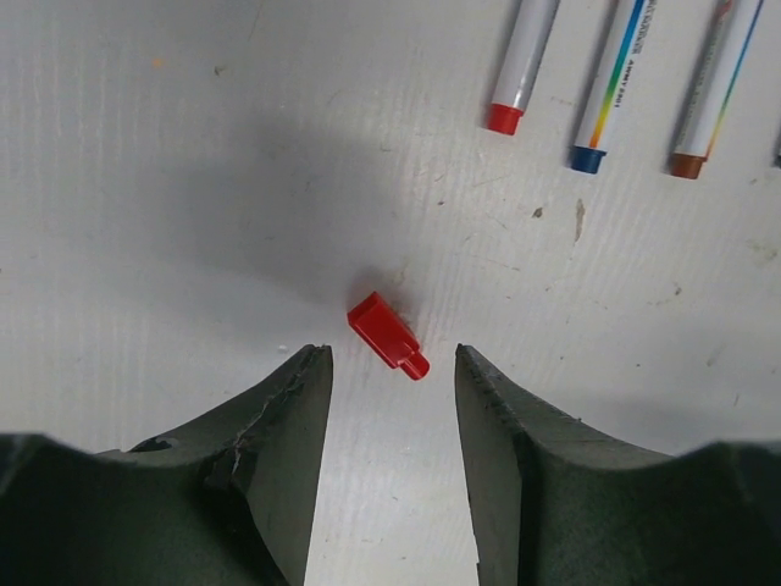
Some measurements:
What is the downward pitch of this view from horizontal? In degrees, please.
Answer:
67
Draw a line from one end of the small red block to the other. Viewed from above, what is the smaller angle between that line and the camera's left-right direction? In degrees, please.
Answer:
48
